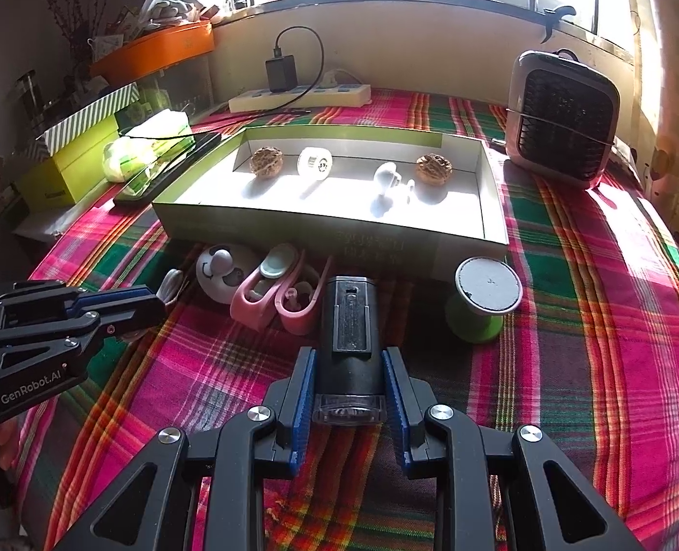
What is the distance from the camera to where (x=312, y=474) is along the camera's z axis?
10.4cm

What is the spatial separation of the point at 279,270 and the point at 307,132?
18.2 cm

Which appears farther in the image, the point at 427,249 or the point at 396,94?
the point at 396,94

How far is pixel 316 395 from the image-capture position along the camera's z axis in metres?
0.10

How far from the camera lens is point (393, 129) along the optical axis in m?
0.24

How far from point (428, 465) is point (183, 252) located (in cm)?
21.2

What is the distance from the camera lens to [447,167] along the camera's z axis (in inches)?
8.66

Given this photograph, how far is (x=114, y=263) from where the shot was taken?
0.688 ft

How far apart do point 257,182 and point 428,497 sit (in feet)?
0.88

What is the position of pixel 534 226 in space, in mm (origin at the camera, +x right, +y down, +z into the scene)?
(153, -39, 198)

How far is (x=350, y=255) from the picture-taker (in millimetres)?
171

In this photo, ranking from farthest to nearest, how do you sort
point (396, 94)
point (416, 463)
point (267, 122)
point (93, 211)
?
1. point (396, 94)
2. point (267, 122)
3. point (93, 211)
4. point (416, 463)

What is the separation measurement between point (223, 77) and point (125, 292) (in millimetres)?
630

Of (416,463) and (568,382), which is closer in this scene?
(416,463)

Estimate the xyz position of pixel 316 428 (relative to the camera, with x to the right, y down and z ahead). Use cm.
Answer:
(-1.0, 6.6, 11.8)

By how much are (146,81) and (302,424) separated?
0.64 metres

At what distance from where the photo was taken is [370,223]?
0.15m

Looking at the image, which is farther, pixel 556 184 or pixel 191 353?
pixel 556 184

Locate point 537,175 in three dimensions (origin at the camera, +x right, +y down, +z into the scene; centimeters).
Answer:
(20.5, -10.5, 25.1)

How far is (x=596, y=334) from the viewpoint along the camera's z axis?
0.425ft

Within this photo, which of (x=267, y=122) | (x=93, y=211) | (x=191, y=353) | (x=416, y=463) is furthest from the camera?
(x=267, y=122)

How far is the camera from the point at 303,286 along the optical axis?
155 mm

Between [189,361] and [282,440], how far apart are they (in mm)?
98
